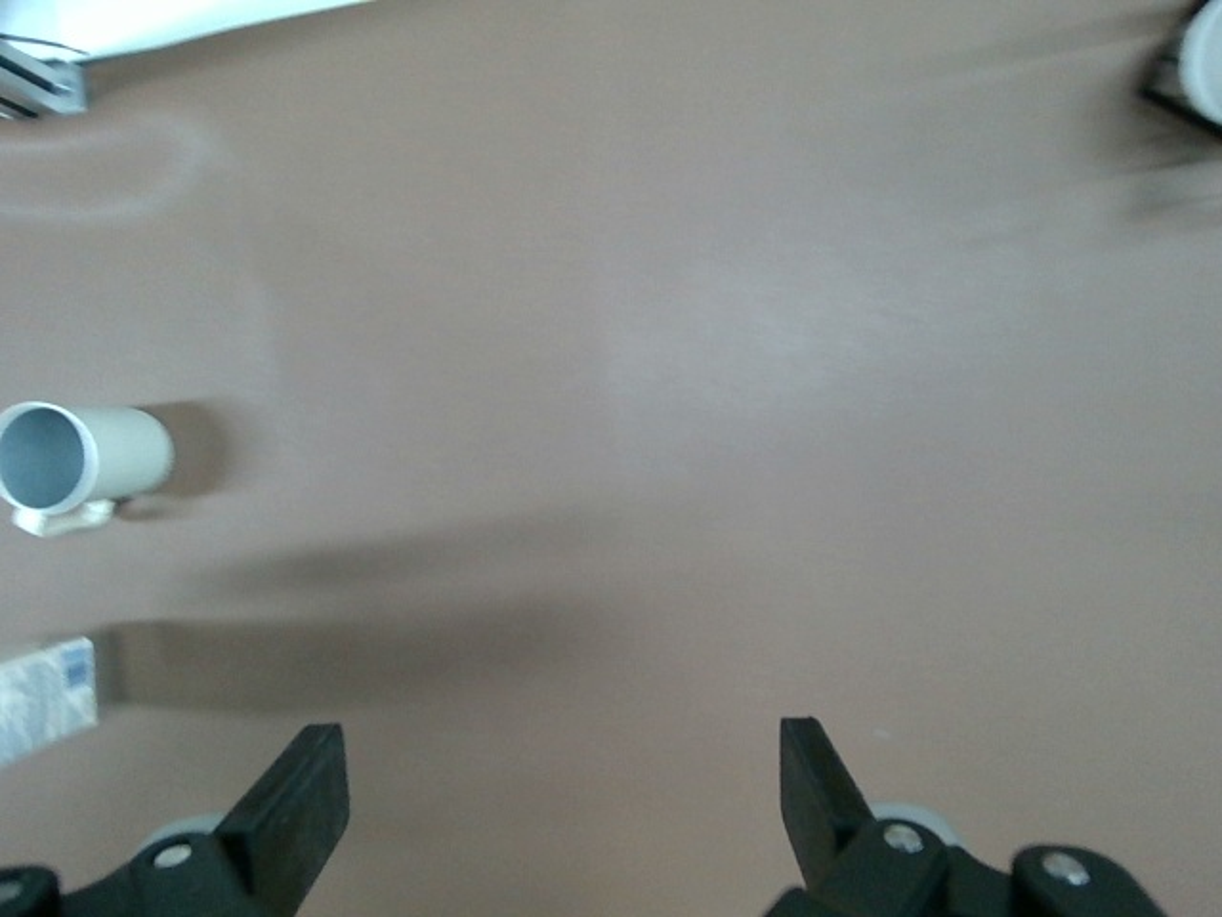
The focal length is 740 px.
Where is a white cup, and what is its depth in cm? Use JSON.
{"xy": [69, 459], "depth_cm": 60.9}
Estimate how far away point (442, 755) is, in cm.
65.2
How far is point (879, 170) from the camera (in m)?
0.59
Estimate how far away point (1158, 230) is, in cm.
57.9
